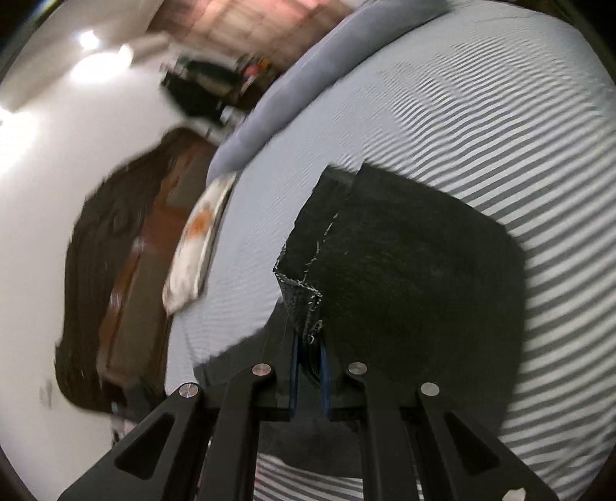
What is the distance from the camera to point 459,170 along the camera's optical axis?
23.7 cm

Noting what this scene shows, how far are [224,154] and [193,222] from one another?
0.42m

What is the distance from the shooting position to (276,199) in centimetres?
60.8

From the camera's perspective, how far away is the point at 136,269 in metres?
1.05

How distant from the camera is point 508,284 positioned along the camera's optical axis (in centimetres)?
15.6

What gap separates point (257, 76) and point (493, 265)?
113.95 inches

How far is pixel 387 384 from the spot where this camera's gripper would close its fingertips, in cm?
6.7

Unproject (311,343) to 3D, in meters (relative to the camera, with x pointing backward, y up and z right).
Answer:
(-0.107, -0.038, 0.002)

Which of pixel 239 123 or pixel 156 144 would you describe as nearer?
pixel 156 144

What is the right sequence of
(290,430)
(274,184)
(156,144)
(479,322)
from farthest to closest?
(156,144) > (274,184) > (290,430) > (479,322)

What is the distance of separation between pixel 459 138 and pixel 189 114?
7.582 feet

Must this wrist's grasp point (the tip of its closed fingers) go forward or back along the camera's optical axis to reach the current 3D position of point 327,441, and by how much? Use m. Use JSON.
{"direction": "forward", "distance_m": 0.102}

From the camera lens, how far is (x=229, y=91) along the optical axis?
175.2 cm

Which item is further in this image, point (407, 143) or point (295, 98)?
point (295, 98)

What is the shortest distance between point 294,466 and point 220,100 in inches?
99.27

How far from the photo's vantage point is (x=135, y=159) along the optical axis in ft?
4.09

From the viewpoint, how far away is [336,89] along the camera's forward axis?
67.1 centimetres

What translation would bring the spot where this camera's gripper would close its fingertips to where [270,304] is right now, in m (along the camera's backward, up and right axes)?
(-0.301, -0.043, -0.069)

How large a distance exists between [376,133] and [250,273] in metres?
0.41

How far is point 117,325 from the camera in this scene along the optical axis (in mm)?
868

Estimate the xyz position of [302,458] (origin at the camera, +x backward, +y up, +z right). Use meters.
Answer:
(-0.241, -0.268, -0.007)

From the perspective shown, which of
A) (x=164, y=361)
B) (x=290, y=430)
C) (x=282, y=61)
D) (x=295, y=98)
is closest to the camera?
(x=290, y=430)

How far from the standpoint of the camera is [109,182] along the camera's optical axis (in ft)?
3.57

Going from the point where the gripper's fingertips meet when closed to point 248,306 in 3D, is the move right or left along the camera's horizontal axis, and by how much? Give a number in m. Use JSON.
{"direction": "left", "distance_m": 0.126}

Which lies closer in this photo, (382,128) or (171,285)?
(382,128)

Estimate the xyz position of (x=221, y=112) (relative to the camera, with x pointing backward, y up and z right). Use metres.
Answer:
(-1.831, 1.410, -0.815)

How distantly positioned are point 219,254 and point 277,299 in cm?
47.0
